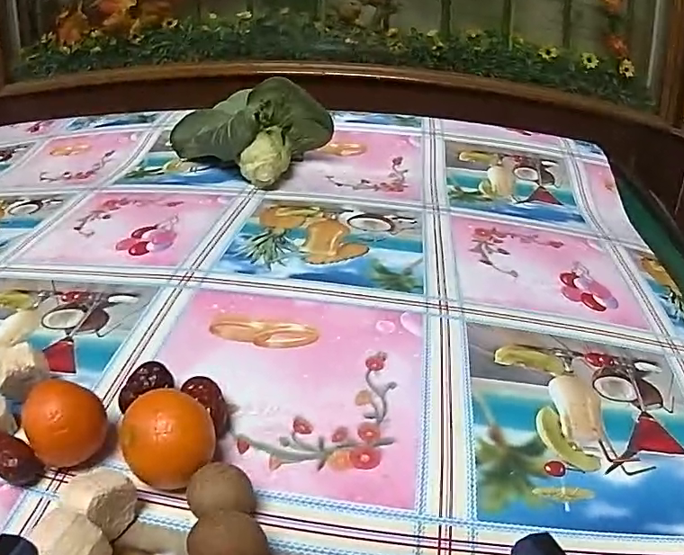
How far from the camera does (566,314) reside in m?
0.303

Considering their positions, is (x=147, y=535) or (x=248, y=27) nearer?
(x=147, y=535)

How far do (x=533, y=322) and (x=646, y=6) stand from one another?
1286 mm

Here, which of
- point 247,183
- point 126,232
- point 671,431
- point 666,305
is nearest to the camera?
point 671,431

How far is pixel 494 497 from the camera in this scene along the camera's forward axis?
18.6 cm

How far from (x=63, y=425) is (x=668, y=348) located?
311 millimetres

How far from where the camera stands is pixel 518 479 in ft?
0.637

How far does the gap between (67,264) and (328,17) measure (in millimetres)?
1124

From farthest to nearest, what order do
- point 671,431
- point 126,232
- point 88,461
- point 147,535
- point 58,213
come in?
point 58,213, point 126,232, point 671,431, point 88,461, point 147,535

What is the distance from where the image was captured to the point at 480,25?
48.16 inches

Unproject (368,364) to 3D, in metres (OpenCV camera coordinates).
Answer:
(0.012, 0.039, 0.249)

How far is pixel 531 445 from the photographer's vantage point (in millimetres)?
211

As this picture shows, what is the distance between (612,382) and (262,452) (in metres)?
0.175

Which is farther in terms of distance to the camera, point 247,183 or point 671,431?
point 247,183

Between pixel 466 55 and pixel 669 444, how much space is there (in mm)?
1192

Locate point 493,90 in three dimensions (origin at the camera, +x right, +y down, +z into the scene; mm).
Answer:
(346, -431, 1178)

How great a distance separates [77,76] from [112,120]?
2.735ft

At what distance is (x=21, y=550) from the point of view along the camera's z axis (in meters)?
0.083

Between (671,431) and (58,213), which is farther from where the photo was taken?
(58,213)

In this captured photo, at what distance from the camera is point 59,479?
0.580ft

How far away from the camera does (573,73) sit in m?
1.200

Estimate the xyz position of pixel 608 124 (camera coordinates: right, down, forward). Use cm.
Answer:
(62.3, -37.8, 116.0)

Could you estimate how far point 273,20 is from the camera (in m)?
1.257
